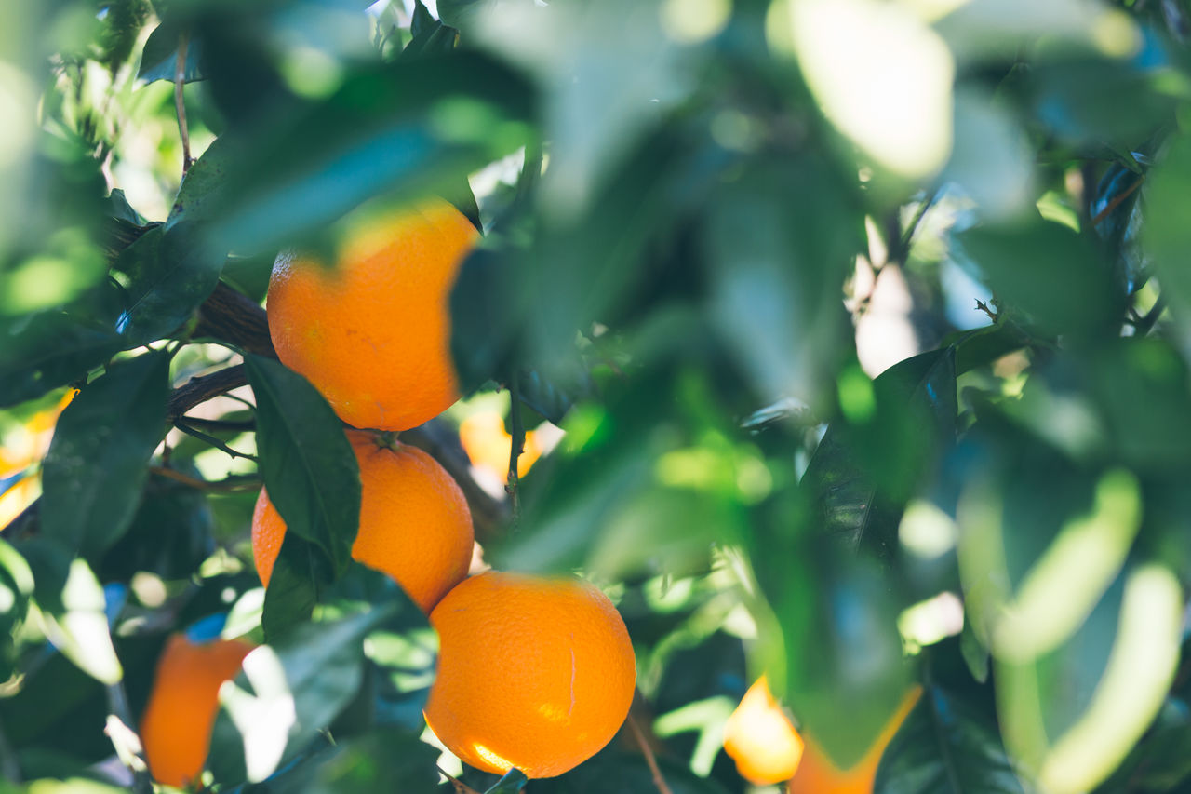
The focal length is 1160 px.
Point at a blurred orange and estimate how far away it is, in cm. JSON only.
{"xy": [186, 705], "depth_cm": 50.0}
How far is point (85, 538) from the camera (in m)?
0.351
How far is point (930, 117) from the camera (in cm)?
19.3
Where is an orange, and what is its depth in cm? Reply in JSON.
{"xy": [375, 316], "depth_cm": 39.2}
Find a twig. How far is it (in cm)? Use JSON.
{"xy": [515, 446], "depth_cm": 42.9}
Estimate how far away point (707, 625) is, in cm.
61.9
